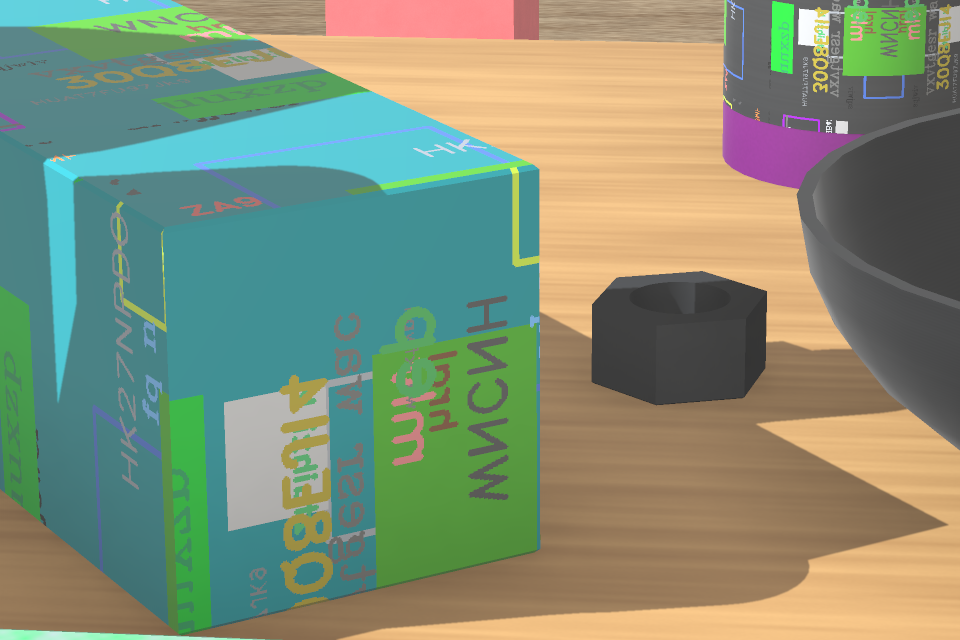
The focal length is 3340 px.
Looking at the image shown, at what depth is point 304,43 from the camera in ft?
3.142

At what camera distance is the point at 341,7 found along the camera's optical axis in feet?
8.619

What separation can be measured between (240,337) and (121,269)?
0.078 ft

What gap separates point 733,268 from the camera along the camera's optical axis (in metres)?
0.755

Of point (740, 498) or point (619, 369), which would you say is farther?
point (619, 369)

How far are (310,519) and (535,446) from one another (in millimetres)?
45

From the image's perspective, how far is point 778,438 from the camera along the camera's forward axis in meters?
0.652

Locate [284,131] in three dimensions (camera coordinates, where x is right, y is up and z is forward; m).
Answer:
(-0.035, 0.034, 0.597)

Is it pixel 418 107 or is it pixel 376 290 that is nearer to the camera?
pixel 376 290

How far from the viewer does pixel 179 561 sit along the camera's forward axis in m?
0.560

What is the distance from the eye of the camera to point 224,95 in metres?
0.621

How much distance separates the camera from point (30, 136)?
59.5 cm

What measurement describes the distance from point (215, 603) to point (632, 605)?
0.236ft

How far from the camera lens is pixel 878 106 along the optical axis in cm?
80.3

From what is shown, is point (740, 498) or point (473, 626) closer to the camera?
point (473, 626)

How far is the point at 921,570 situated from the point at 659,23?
4.096 meters

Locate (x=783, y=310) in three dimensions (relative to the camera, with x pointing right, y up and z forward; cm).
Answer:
(6.6, 0.2, 72.7)
